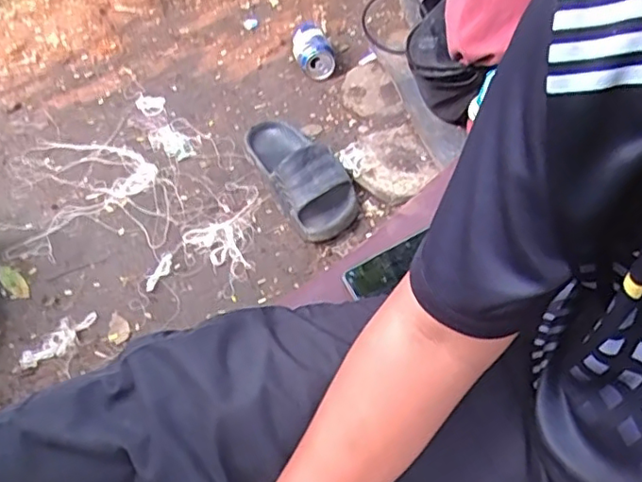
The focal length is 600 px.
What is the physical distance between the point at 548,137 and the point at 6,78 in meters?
1.20

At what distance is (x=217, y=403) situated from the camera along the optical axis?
19.23 inches

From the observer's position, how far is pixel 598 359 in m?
0.35

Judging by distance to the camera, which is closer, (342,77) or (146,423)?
(146,423)

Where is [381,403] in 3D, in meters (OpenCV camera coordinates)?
(0.043, 0.115, 0.430)

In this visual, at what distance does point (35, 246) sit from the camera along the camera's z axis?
2.972 feet

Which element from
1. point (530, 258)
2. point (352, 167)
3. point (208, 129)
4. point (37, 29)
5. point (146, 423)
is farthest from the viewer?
point (37, 29)

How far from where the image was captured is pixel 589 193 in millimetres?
291

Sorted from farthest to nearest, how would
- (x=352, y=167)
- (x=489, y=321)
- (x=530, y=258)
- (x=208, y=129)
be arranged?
1. (x=208, y=129)
2. (x=352, y=167)
3. (x=489, y=321)
4. (x=530, y=258)

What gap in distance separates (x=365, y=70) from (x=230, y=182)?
0.33 metres

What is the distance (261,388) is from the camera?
48.8 centimetres

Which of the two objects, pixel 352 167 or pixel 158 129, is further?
pixel 158 129

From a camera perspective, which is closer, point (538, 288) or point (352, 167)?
point (538, 288)

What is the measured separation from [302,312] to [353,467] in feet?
0.53

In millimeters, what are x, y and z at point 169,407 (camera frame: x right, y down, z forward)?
(-127, 140, 508)

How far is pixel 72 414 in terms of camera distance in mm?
531

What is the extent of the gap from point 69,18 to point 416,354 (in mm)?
1215

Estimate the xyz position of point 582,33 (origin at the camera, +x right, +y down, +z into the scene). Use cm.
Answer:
(11.4, -9.0, 26.4)

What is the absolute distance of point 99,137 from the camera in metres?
1.07

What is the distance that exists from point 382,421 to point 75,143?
2.805 feet

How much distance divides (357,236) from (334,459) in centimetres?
46.0

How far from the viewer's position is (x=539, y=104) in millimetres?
291

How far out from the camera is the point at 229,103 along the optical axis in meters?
1.09
